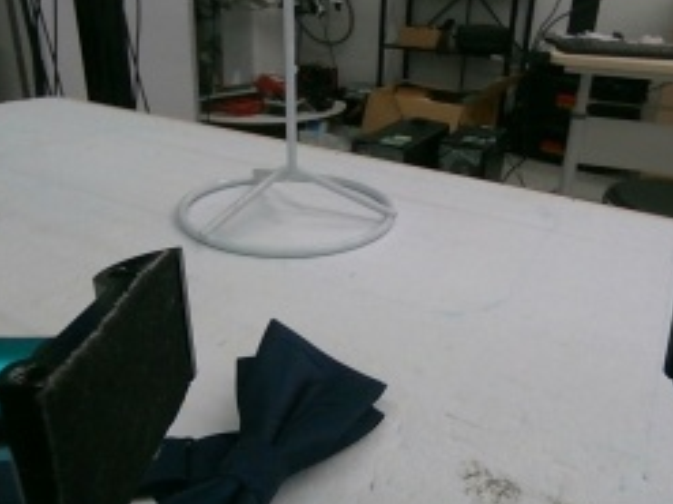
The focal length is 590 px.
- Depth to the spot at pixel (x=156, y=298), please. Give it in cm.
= 8.9
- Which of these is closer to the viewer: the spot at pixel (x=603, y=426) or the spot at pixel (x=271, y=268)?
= spot at pixel (x=603, y=426)
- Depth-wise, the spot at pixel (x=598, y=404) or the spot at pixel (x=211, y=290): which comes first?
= spot at pixel (x=598, y=404)
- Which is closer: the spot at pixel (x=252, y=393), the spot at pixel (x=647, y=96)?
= spot at pixel (x=252, y=393)
